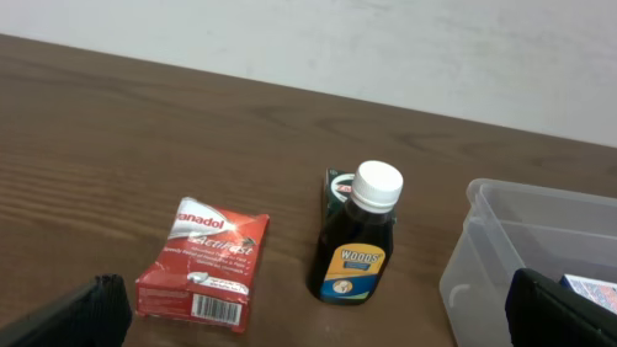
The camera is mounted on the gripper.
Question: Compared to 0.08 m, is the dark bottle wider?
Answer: no

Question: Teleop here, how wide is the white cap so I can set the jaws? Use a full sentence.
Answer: To grasp the white cap, the gripper must open about 0.03 m.

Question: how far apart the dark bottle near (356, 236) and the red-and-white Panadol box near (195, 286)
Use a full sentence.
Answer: The actual distance between the dark bottle near (356, 236) and the red-and-white Panadol box near (195, 286) is close to 0.11 m.

